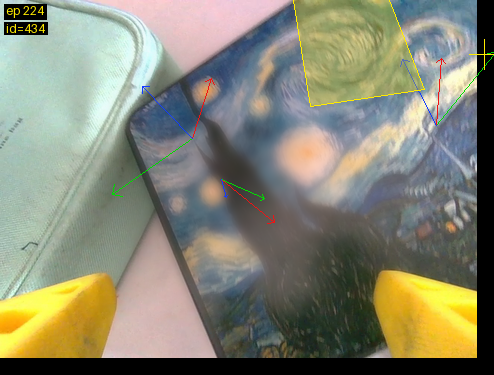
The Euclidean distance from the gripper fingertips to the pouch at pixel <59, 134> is 0.180 meters.
